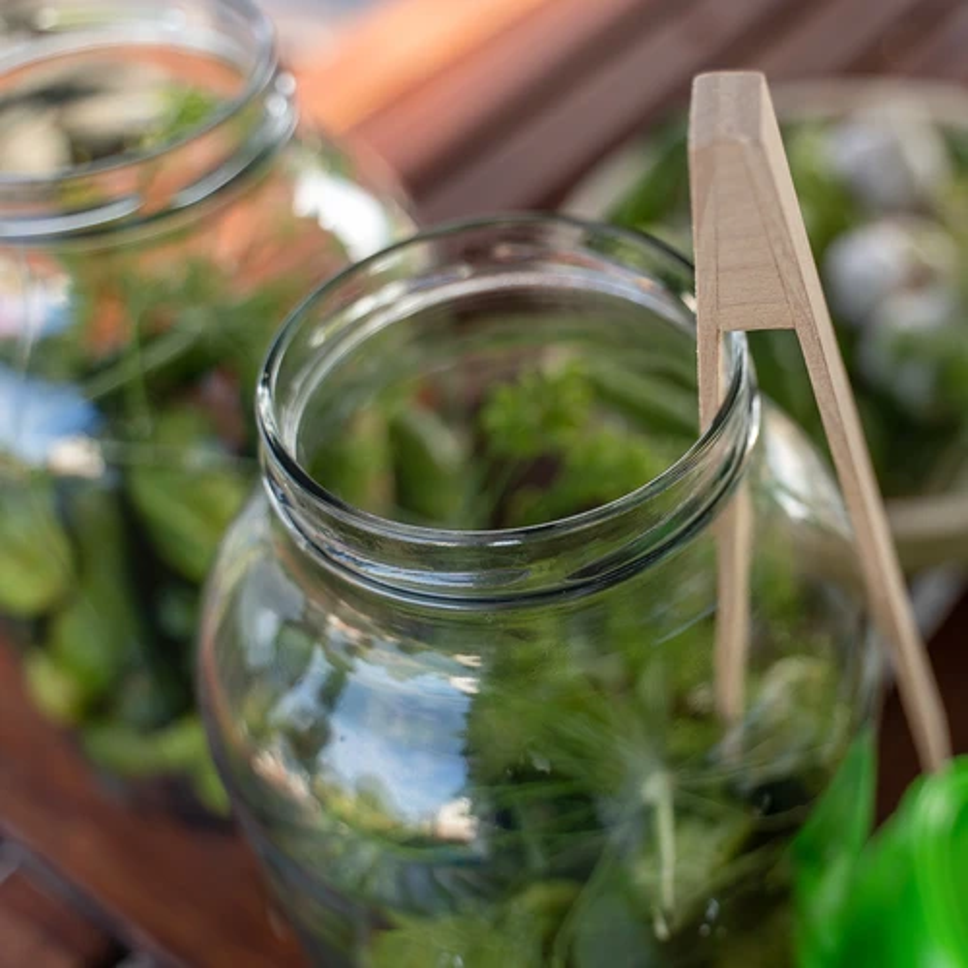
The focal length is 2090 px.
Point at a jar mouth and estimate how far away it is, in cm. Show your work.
Position in the image: (614, 512)
Edge pixels: (258, 399), (757, 415)
Span in pixels = sqrt((757 - 258)**2 + (415 - 399)**2) = 499 px
Real span ~ 10.2 cm
Depth = focal length * real span / span in pixels = 2090 * 10.2 / 499 = 42.7 cm
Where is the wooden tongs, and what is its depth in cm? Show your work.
Position in the image: (783, 299)
Edge pixels: (713, 78), (928, 769)
Span in pixels = sqrt((928 - 713)**2 + (769 - 78)**2) = 724 px
Real span ~ 13.7 cm
Depth = focal length * real span / span in pixels = 2090 * 13.7 / 724 = 39.5 cm
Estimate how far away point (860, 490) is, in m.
0.455
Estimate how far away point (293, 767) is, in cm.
48.1
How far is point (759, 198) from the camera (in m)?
0.376
